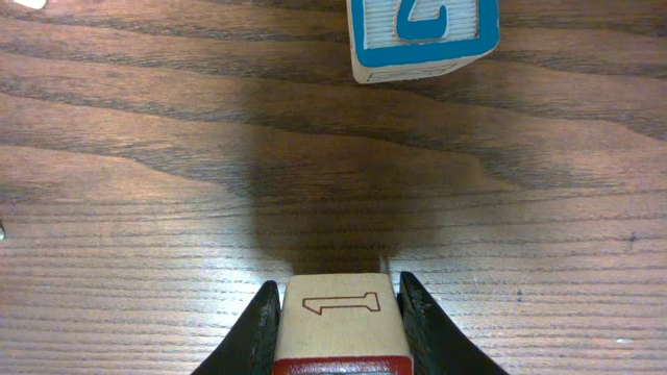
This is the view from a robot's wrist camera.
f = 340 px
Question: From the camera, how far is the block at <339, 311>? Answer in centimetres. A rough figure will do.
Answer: roughly 8 centimetres

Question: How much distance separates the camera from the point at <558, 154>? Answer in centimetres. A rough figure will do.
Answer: roughly 10 centimetres

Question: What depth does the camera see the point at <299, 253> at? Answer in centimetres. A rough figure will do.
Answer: roughly 11 centimetres

